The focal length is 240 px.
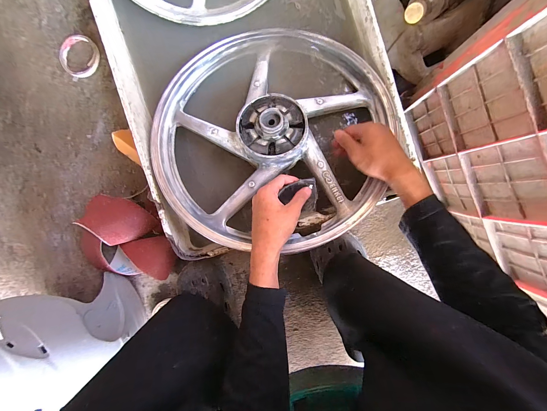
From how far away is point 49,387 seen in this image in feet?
1.129

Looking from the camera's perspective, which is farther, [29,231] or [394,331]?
[29,231]

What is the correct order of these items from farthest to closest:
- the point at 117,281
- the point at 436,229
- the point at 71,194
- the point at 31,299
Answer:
the point at 71,194, the point at 117,281, the point at 31,299, the point at 436,229

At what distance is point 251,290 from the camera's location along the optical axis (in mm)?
334

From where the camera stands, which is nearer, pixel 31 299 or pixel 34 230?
pixel 31 299

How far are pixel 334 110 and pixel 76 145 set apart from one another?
0.587 m

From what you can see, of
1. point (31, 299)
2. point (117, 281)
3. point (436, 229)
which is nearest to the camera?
point (436, 229)

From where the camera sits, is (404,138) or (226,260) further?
(226,260)

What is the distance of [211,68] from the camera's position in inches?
19.46

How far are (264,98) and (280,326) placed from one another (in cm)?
38.4

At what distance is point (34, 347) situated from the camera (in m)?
0.341

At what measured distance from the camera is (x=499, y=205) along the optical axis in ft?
1.230

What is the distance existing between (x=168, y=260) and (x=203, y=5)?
538 millimetres

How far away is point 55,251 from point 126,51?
0.472m

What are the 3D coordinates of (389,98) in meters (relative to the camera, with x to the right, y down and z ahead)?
(0.210, -0.194, 0.434)

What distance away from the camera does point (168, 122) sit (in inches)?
18.11

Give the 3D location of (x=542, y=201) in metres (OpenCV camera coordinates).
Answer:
(0.346, -0.005, 0.308)

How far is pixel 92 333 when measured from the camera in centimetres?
39.5

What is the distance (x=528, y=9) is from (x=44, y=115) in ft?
2.806

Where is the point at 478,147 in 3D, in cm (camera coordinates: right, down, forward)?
(31.1, -8.7, 36.2)

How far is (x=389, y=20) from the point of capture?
0.465 metres

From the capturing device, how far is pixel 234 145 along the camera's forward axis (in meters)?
0.441

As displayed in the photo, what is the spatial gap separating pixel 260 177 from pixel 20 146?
0.595m
